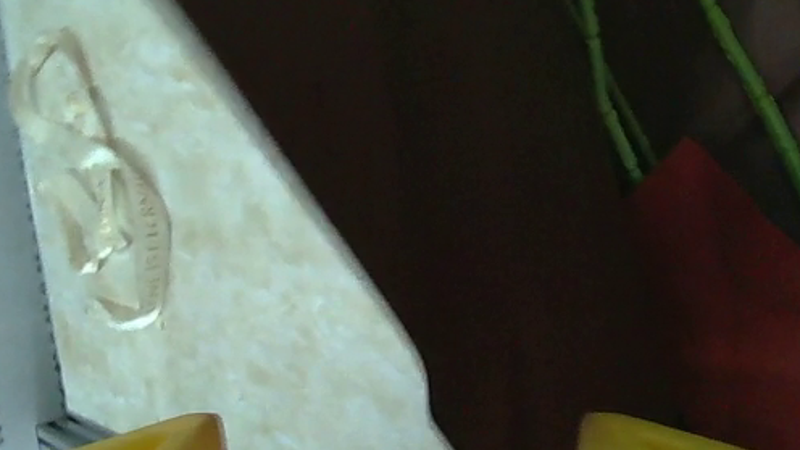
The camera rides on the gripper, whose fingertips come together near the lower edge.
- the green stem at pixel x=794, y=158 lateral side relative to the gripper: Right
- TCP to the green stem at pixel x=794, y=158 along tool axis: 13.2 cm
